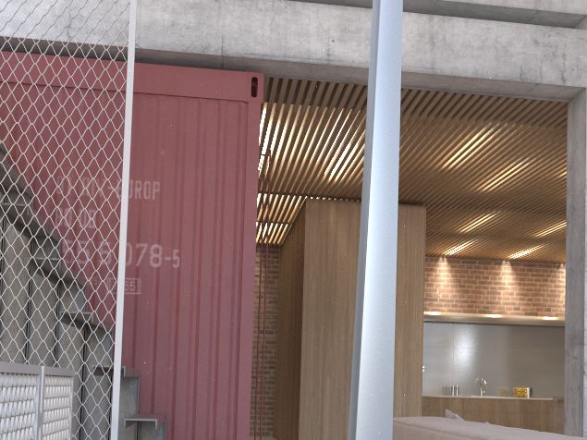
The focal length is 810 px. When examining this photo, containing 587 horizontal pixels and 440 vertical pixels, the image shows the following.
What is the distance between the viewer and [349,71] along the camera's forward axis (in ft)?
20.1

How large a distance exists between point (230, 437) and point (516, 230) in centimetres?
715

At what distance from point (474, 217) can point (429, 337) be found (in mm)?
3164

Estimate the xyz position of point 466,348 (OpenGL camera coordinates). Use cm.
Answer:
(289, -214, -1329)

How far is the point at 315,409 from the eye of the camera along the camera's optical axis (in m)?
9.35

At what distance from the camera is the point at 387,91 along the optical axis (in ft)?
6.34

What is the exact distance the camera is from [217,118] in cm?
599

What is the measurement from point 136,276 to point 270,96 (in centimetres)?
193

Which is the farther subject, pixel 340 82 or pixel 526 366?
pixel 526 366

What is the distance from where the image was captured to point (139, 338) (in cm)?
561

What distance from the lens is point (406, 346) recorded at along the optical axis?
9.61m

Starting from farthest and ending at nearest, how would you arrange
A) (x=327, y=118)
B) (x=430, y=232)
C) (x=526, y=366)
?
(x=526, y=366), (x=430, y=232), (x=327, y=118)

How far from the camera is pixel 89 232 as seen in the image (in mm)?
5730

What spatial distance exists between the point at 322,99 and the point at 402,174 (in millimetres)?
2269

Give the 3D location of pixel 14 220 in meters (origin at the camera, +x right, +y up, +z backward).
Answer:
(-1.68, -0.01, -5.02)

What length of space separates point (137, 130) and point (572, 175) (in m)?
3.29

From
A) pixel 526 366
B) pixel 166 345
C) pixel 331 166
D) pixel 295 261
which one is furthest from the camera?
pixel 526 366

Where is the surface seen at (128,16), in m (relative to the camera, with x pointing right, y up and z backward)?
(-1.14, 1.39, -5.94)

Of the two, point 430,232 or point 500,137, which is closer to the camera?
point 500,137

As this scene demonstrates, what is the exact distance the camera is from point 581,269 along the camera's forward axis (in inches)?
235

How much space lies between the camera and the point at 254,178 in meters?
5.90

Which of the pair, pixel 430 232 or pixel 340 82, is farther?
pixel 430 232

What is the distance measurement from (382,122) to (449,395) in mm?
11861
